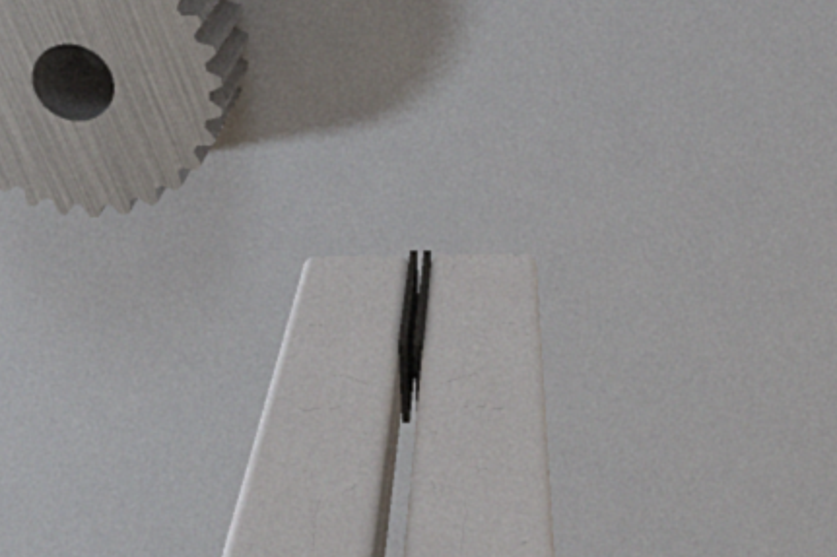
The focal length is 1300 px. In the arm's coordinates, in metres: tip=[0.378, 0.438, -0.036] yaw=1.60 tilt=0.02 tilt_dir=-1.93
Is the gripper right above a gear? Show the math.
Gear: pixel (59, 92)
Going straight down, the gripper lands at: (446, 105)
Error right in the picture ≈ -0.060 m
Error up in the picture ≈ 0.009 m
Picture right, in the arm's axes = (cos(yaw), sin(yaw)) = (cos(1.60), sin(1.60)) = (-0.029, 1.000)
Picture up, in the arm's axes = (-sin(yaw), cos(yaw)) = (-1.000, -0.029)
Move = error right × picture right + error up × picture up = -0.060 × (-0.029, 1.000) + 0.009 × (-1.000, -0.029) = (-0.007, -0.060) m
Goal = tip + move = (0.378, 0.438) + (-0.007, -0.060) = (0.371, 0.378) m
Length of the move = √((-0.007)² + (-0.060)²) = 0.060 m
Lined up (within 0.02 m)? 0.060 ≥ 0.02, so no
